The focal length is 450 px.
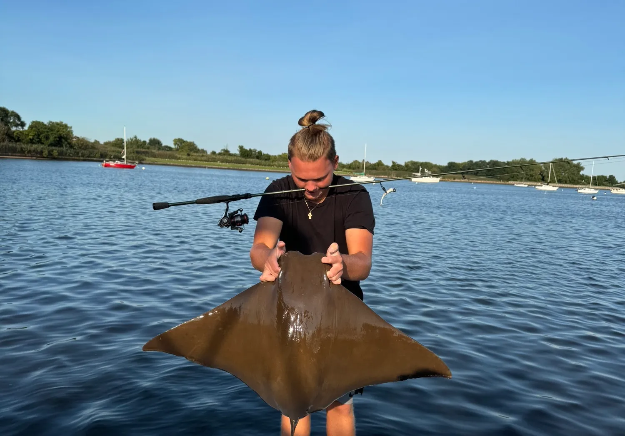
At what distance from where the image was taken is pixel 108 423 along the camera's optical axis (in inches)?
177

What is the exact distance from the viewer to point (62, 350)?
239 inches

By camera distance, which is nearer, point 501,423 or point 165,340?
point 165,340

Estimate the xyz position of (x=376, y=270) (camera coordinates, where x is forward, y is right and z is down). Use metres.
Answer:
(12.27, 1.73, 1.43)

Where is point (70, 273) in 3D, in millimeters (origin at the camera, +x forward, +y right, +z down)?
(9938, -5321, 1231)

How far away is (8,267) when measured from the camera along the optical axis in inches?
399

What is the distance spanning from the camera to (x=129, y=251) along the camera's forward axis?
12.7m

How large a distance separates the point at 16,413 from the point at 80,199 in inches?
895

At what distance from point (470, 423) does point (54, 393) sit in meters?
4.54

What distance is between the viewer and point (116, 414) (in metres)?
4.66

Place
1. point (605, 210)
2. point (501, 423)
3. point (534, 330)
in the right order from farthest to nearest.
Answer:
point (605, 210), point (534, 330), point (501, 423)

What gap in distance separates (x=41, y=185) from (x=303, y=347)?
3426cm

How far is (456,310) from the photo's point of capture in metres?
9.08

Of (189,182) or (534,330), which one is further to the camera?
(189,182)

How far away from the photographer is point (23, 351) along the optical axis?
595cm

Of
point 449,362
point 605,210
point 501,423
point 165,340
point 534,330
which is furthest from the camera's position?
point 605,210

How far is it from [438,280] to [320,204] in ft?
29.0

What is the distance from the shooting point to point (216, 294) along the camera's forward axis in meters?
9.21

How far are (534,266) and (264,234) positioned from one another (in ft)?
43.1

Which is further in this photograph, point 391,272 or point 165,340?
point 391,272

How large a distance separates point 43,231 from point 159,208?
12682 millimetres

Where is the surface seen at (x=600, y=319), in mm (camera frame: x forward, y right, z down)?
(8992, 5726, 2016)

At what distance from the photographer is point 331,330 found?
2.73m
